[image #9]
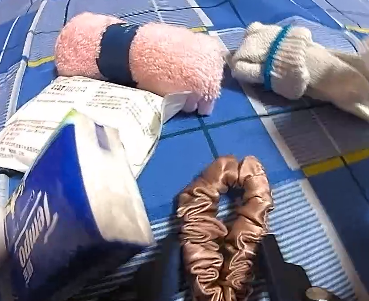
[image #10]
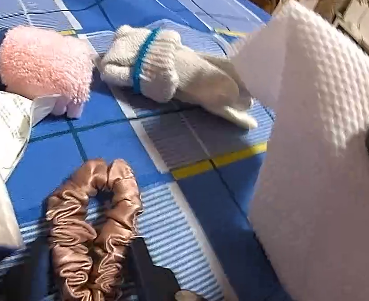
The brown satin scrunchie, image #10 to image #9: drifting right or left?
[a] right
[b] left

a

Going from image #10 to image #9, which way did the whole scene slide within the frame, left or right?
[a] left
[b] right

b

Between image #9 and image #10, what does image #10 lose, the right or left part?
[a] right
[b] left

b

